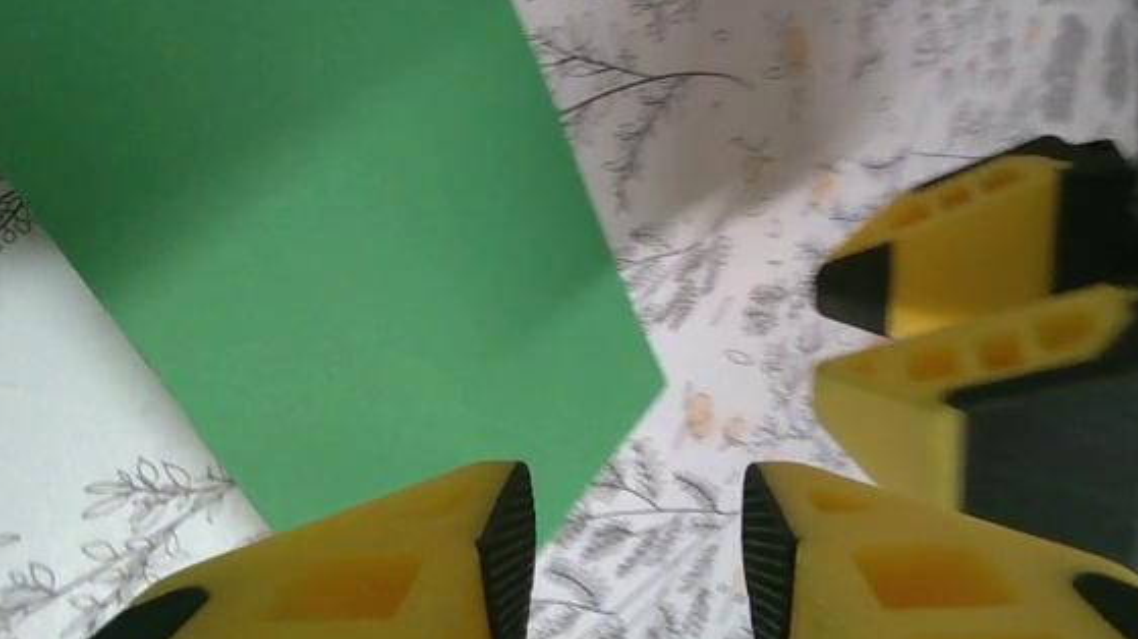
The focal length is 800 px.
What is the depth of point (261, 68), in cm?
14.1
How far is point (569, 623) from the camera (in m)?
0.208
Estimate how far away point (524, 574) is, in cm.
8.8
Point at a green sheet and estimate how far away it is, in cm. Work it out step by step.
Location: (257, 88)
Endpoints: (42, 220), (511, 13)
Size in pixels = sqrt((511 - 42)^2 + (220 - 13)^2) = 513 px
True size: about 9.6 cm
Distance from the camera = focal length * true size / size in pixels = 800 * 9.6 / 513 = 15.0 cm
